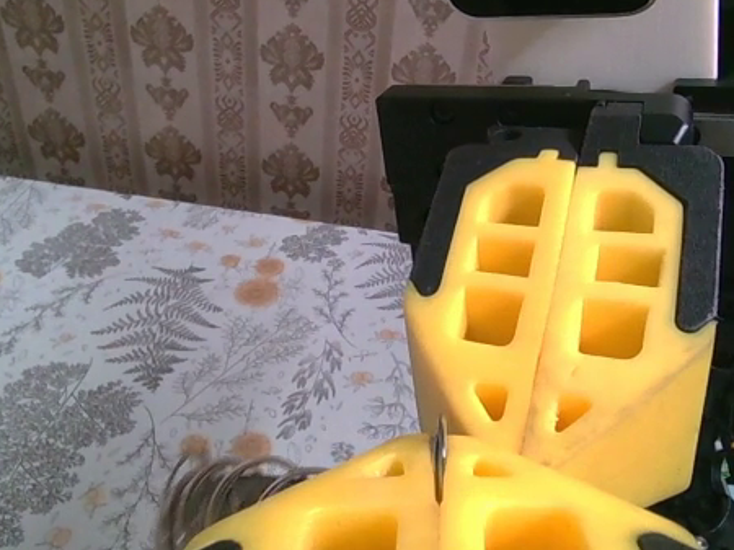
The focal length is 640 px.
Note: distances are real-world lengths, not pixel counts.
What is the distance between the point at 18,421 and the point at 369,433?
24.8 centimetres

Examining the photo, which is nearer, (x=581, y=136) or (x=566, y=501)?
(x=566, y=501)

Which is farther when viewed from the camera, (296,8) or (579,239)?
(296,8)

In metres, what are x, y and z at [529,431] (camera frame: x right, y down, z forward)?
(0.023, 0.022, 0.091)

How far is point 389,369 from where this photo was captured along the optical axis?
21.28 inches

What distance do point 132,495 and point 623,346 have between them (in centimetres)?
40.8

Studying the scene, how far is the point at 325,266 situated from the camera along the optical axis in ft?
2.121

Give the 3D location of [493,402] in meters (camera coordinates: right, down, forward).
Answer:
(0.019, 0.019, 0.097)

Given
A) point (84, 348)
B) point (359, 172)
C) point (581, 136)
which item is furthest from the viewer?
point (359, 172)

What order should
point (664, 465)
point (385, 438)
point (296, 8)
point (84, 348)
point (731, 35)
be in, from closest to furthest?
1. point (664, 465)
2. point (731, 35)
3. point (385, 438)
4. point (84, 348)
5. point (296, 8)

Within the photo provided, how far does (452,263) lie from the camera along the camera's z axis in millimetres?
111

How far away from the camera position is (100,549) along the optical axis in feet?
1.331

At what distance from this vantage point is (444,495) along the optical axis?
0.073m

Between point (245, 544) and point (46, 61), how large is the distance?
78.9 centimetres

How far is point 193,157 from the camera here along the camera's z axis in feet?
2.515

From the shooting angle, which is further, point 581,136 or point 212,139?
point 212,139

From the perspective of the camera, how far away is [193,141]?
0.753 meters

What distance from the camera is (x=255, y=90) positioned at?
2.304 ft

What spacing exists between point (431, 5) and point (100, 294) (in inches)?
16.34

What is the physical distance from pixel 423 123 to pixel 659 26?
0.056 meters

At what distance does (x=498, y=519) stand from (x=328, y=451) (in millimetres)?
414

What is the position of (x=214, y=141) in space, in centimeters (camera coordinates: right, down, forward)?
(-17.6, -15.6, 74.8)

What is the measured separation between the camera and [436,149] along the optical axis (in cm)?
14.8
